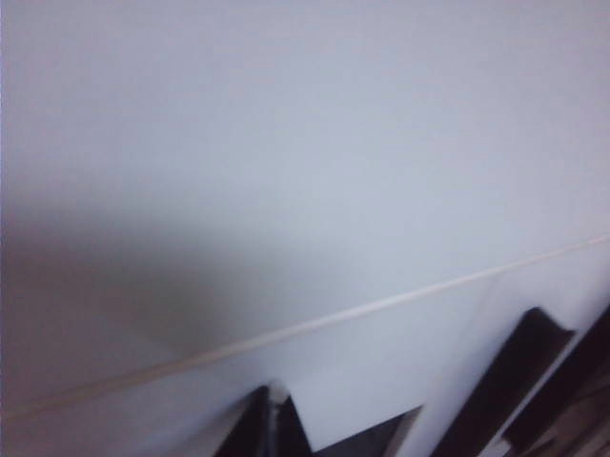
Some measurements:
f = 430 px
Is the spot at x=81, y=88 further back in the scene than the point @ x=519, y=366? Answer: no
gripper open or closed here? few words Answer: can't tell from this view
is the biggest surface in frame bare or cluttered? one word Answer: Bare
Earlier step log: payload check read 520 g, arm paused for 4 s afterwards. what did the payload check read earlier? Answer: The payload check read 520 g.
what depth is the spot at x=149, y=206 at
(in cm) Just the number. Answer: 6.2
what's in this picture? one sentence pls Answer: A blurry close view of a plain bluish-white surface crossed by a thin tan line, with dark shapes along the bottom and lower right.
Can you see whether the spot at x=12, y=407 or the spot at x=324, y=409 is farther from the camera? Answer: spot at x=324, y=409
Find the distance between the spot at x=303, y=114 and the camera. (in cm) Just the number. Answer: 6.6
